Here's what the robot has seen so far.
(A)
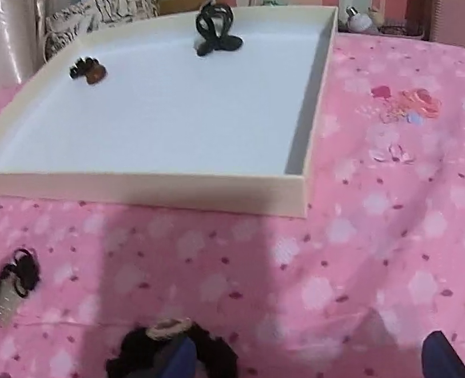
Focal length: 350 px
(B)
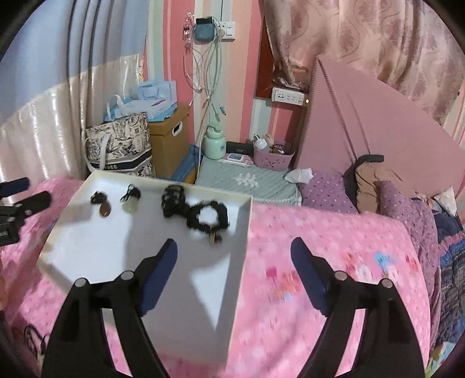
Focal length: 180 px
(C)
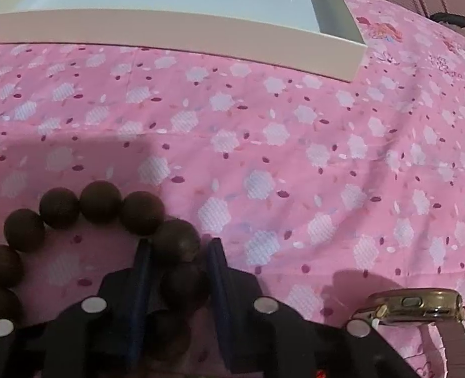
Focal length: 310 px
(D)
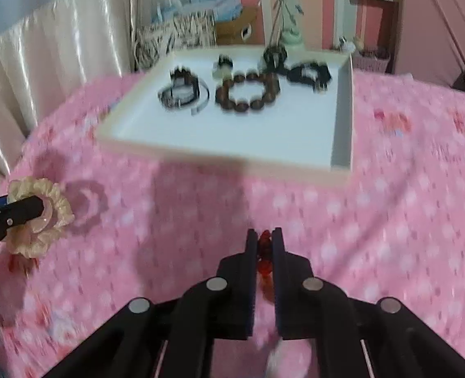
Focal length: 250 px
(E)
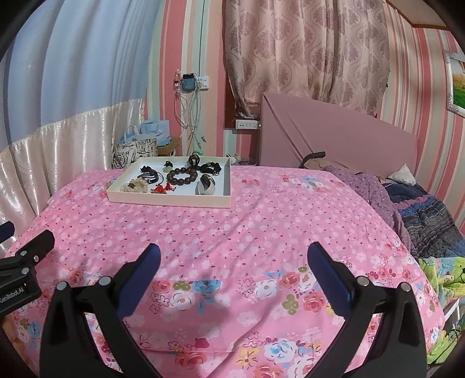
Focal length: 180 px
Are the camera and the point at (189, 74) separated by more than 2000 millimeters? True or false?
false
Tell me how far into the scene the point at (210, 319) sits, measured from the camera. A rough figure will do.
191 millimeters
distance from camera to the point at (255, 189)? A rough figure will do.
489 millimeters
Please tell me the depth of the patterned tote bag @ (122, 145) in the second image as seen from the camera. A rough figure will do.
492 millimeters
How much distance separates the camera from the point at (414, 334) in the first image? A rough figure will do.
133 millimeters
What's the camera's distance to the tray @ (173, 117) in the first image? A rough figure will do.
282 millimeters
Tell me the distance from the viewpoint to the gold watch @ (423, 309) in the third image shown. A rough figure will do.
92 millimeters
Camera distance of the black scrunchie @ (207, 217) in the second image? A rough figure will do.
281 millimeters
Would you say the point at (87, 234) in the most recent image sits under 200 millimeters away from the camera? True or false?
false
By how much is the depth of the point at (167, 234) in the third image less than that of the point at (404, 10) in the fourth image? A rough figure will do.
410 millimeters
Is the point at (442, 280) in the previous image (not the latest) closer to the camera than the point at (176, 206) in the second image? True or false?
true
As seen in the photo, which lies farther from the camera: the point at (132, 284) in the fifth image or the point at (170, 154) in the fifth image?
the point at (170, 154) in the fifth image
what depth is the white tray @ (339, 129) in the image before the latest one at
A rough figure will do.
275 millimeters
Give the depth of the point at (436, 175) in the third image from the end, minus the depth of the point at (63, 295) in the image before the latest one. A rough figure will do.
-48 millimeters
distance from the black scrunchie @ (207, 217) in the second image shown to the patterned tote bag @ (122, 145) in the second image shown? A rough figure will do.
428 millimeters
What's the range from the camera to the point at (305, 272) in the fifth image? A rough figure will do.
259 millimeters
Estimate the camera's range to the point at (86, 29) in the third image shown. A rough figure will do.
193 millimeters
